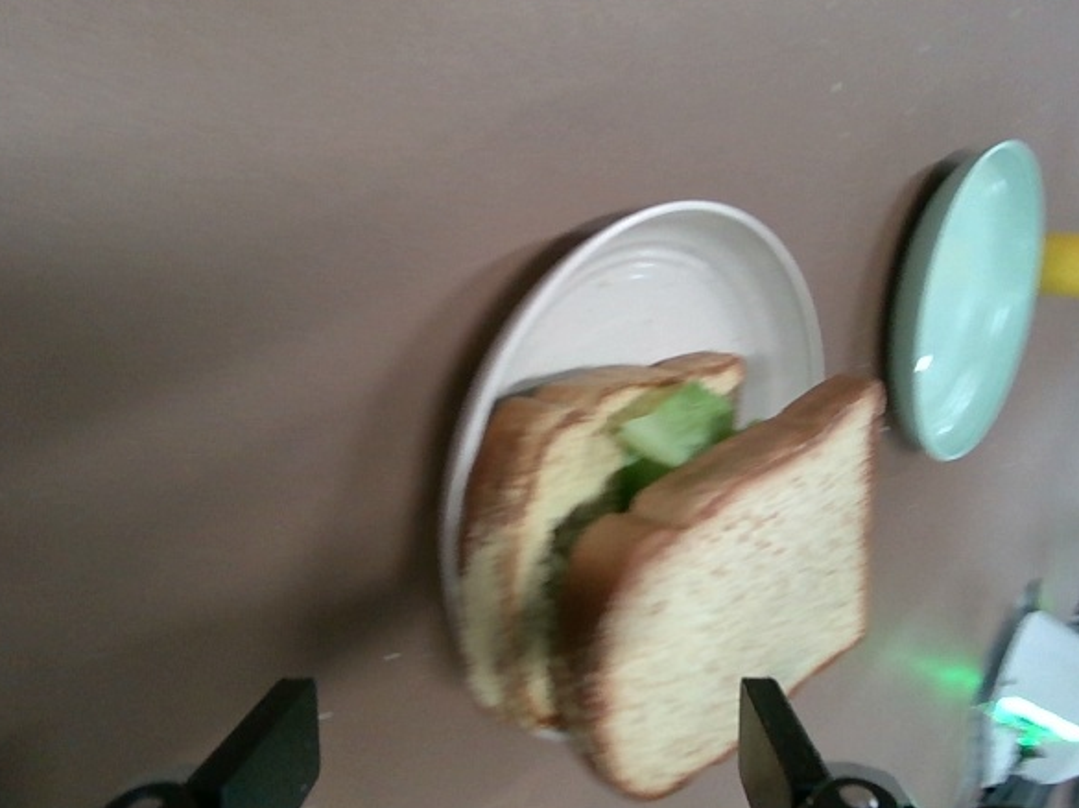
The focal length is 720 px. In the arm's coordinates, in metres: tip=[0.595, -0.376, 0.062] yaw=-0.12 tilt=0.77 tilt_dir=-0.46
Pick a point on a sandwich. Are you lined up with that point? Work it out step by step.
Sandwich: at (657, 554)
Where the gripper would land if it went straight down: (380, 579)
Error right in the picture ≈ 0.045 m
Error up in the picture ≈ 0.018 m
Picture right, in the arm's axes = (cos(yaw), sin(yaw)) = (cos(-0.12), sin(-0.12)) = (0.993, -0.120)
Picture up, in the arm's axes = (-sin(yaw), cos(yaw)) = (0.120, 0.993)
Move = error right · picture right + error up · picture up = 0.045 · (0.993, -0.120) + 0.018 · (0.120, 0.993) = (0.047, 0.012) m
New position = tip + move = (0.595, -0.376) + (0.047, 0.012) = (0.642, -0.364) m
Distance to move = √(0.047² + 0.012²) = 0.049 m
Lined up (within 0.02 m)? 0.049 ≥ 0.02, so no
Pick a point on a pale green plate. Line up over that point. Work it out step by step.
Pale green plate: at (965, 296)
Where the gripper would land if it went straight down: (380, 579)
Error right in the picture ≈ 0.432 m
Error up in the picture ≈ 0.036 m
Picture right, in the arm's axes = (cos(yaw), sin(yaw)) = (cos(-0.12), sin(-0.12)) = (0.993, -0.120)
Picture up, in the arm's axes = (-sin(yaw), cos(yaw)) = (0.120, 0.993)
Move = error right · picture right + error up · picture up = 0.432 · (0.993, -0.120) + 0.036 · (0.120, 0.993) = (0.433, -0.016) m
New position = tip + move = (0.595, -0.376) + (0.433, -0.016) = (1.028, -0.392) m
Distance to move = √(0.433² + (-0.016)²) = 0.433 m
Lined up before the move (within 0.02 m)? 0.433 ≥ 0.02, so no
